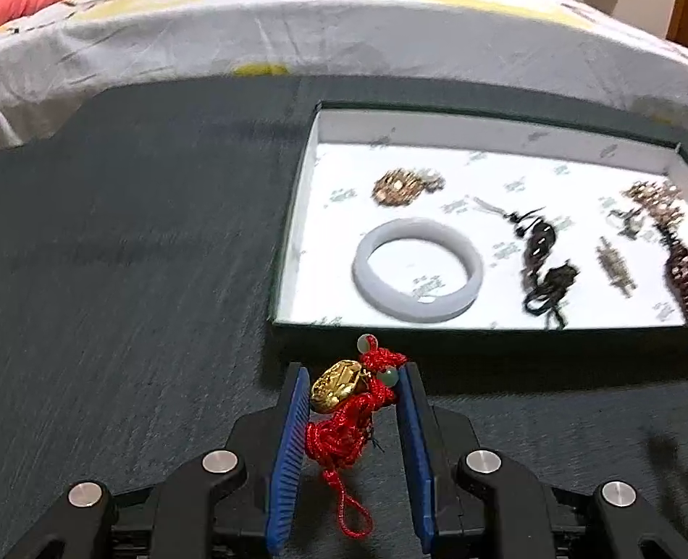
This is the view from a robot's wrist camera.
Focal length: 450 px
<question>What's the camera's distance to pixel (243,57)?</question>
<answer>~20.2 inches</answer>
<question>Say the depth of pixel (631,230).</question>
<answer>~10.5 inches</answer>
<question>Along the camera's optical axis, how much farther is pixel (526,366) than pixel (392,468)?</question>
<answer>~1.3 inches</answer>
<question>closest to cam between pixel (454,323) and pixel (421,342)?</question>
<answer>Pixel (421,342)</answer>
<question>Work out how far pixel (248,469) is from the camera's viewpoint.</question>
<answer>~3.1 inches</answer>
